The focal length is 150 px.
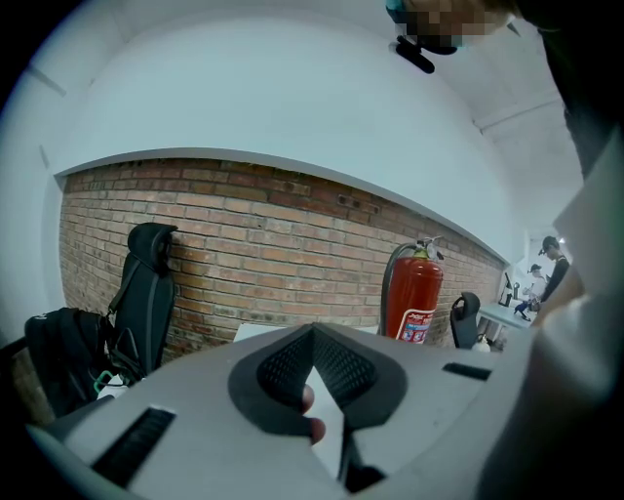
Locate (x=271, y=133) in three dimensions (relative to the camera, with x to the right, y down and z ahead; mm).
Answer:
(-140, -416, 429)

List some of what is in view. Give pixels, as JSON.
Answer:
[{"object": "black backpack", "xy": [63, 353]}]

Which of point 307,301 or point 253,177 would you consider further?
point 307,301

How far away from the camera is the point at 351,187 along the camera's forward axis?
26.09 inches

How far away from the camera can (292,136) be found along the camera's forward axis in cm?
44.5

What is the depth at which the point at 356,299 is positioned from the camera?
71.4 centimetres

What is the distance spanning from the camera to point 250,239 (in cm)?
59.0

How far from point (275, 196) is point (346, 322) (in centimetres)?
70.5

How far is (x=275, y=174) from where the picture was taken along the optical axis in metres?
0.587

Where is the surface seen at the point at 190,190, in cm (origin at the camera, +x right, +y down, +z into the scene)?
(-53.0, -26.5, 51.4)

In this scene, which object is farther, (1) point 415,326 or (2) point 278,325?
(2) point 278,325

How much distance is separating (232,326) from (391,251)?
88.8 cm

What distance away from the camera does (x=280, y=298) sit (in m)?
0.632

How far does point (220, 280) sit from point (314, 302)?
1.418 feet

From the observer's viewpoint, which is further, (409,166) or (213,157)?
(409,166)

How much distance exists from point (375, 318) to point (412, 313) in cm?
55.2

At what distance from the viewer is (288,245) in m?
0.624

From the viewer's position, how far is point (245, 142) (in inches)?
16.35
